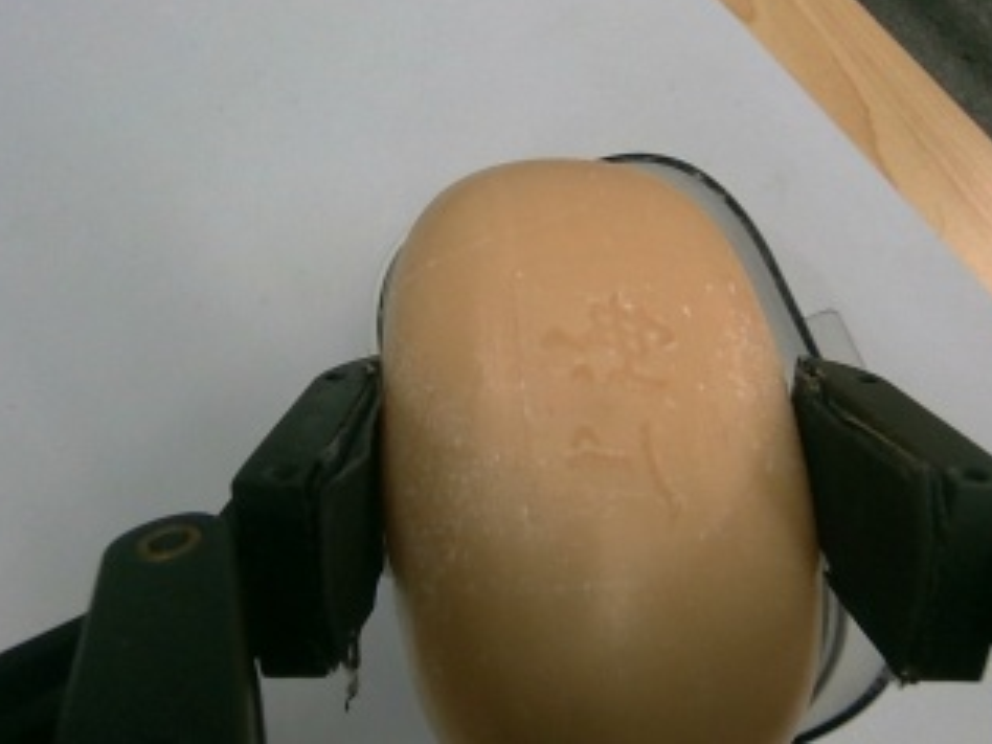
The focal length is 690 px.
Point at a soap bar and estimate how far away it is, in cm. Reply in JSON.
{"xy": [598, 519], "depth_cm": 7.2}
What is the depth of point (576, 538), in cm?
7.2
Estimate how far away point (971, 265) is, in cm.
22.7
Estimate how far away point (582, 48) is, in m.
0.218
